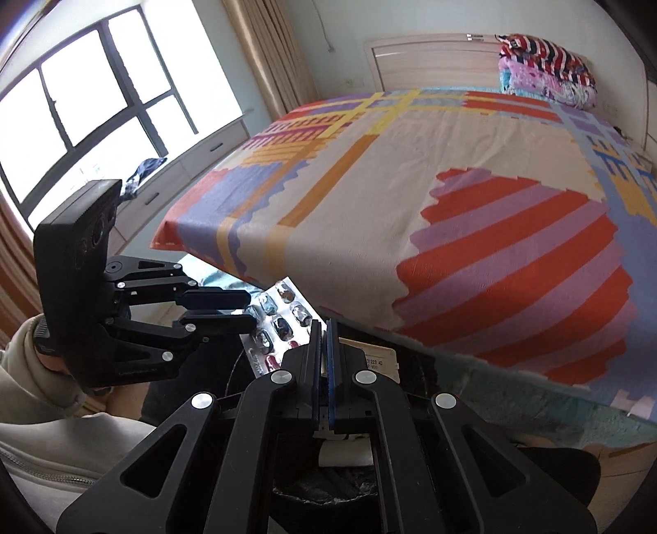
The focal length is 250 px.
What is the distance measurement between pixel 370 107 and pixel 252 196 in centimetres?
30.2

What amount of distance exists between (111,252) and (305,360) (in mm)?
1534

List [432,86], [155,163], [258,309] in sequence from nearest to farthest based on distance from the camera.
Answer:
1. [258,309]
2. [155,163]
3. [432,86]

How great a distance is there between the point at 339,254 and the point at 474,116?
1.032ft

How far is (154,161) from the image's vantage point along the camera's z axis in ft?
4.411

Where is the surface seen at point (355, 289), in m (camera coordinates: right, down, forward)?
(0.020, 0.016, 0.184)

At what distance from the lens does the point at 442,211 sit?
177 millimetres

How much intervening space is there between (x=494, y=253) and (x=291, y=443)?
0.347m

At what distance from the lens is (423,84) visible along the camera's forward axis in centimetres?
149.2

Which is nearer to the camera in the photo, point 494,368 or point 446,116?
point 494,368

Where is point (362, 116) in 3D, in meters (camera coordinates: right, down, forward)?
(0.061, -0.269, 0.386)

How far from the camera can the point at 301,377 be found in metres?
0.083

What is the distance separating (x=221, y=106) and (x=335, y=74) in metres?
1.043

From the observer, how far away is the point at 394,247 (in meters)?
0.169

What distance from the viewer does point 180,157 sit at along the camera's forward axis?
1.253 m

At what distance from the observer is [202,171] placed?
140.6 centimetres

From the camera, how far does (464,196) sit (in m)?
0.179

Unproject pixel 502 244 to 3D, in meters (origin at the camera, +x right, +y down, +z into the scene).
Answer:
(0.117, -0.016, 0.140)

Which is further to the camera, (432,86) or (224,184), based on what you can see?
(432,86)

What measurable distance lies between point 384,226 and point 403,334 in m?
0.083

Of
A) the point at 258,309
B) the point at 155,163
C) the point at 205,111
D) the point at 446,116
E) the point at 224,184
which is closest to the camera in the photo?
the point at 258,309

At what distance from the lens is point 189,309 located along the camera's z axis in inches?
6.96

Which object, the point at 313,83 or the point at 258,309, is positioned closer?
the point at 258,309
